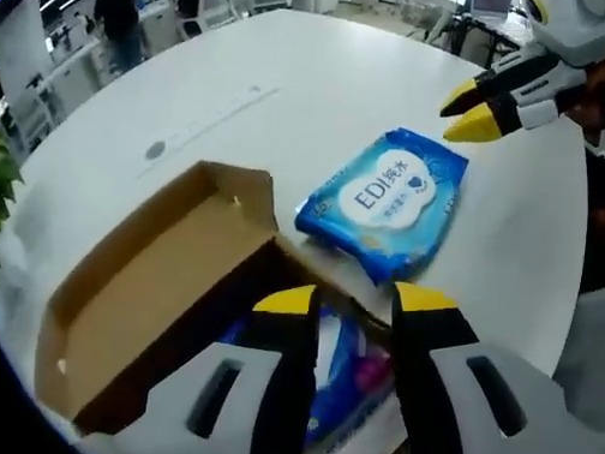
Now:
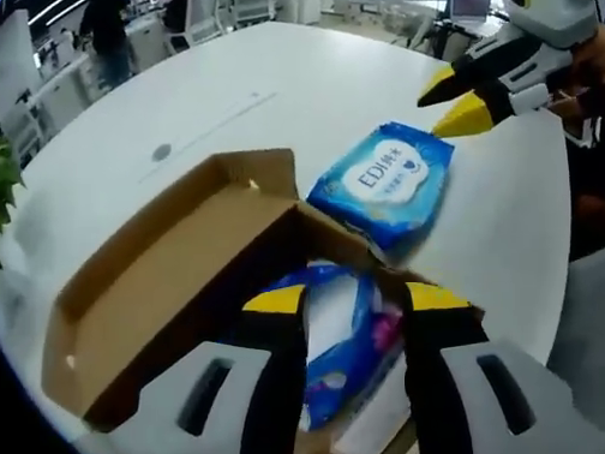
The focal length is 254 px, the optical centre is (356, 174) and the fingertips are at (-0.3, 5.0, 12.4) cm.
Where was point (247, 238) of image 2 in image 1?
[227, 267]
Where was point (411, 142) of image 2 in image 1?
[419, 153]
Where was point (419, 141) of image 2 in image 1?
[428, 152]
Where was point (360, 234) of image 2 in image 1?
[349, 267]
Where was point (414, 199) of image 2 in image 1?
[417, 225]
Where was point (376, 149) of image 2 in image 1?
[379, 161]
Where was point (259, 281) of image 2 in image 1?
[241, 312]
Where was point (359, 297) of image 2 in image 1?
[340, 341]
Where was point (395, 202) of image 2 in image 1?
[395, 228]
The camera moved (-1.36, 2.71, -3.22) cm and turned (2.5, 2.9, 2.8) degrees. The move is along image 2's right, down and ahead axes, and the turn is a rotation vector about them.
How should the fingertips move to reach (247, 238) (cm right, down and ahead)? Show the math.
In image 1: (227, 267)
Lens distortion: too large to triangulate
Depth by eye ≈ 15.8 cm
Right of the camera ≈ -7.4 cm
Down from the camera ≈ 4.4 cm
Offset = (right, down, depth) - fingertips = (-7.4, 4.4, 15.8) - (-0.3, 5.0, 12.4) = (-7.1, -0.6, 3.4) cm
Between the fingers? no
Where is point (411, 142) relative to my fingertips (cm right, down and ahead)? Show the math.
In image 1: (419, 153)
Lens distortion: small
With the camera's turn undone = (419, 153) rotated by (-2.5, -2.9, -2.8) degrees = (405, 162)
Shift in y = 162 - 142 = 20 px
Pixels from centre = 162 - 174 = -12 px
Depth = (focal length × move down - pixels from centre × move ahead) / shift = (254 × 2.71 - (-12) × (-3.22)) / 20 = (688.34 - 38.64) / 20 = 649.7 / 20 = 32.5 cm
Right of the camera = (x - centre x) × depth / focal length = (411 - 356) × 32.5 / 254 = 7.0 cm
Down from the camera = (y - centre y) × depth / focal length = (142 - 174) × 32.5 / 254 = -4.1 cm
Offset = (right, down, depth) - fingertips = (7.0, -4.1, 32.5) - (-0.3, 5.0, 12.4) = (7.3, -9.1, 20.1) cm
Between the fingers? no
